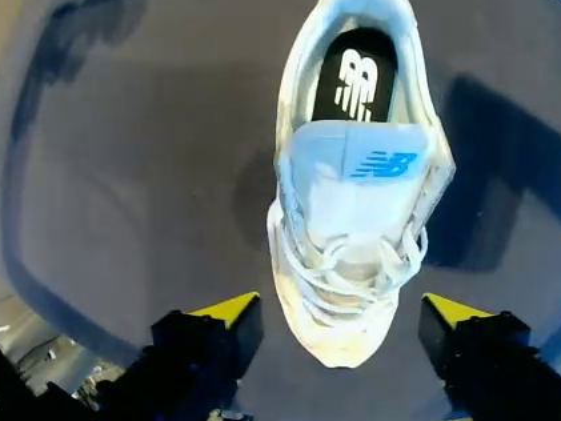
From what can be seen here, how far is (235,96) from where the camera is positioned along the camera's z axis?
0.777 ft

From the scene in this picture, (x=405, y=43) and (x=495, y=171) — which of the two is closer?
(x=405, y=43)

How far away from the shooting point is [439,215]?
0.227 meters

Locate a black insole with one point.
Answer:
(353,81)

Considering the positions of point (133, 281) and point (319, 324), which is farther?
point (133, 281)

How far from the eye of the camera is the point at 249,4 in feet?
0.723

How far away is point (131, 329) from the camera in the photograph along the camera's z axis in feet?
0.983

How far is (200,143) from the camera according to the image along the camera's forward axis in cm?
24.8

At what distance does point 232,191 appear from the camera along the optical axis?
0.822 ft

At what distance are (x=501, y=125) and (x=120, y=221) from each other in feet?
1.348

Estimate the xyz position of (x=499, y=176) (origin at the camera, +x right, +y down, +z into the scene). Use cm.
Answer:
(21.0, -3.2, 21.1)

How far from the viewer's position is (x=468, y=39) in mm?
192

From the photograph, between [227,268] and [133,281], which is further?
[133,281]

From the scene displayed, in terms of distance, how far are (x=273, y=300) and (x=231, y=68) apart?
0.220 metres

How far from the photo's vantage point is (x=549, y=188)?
0.658 feet

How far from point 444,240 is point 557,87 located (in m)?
0.240

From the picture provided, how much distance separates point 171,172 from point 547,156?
396mm

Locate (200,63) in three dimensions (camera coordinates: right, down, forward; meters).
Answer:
(-0.084, -0.137, 0.237)
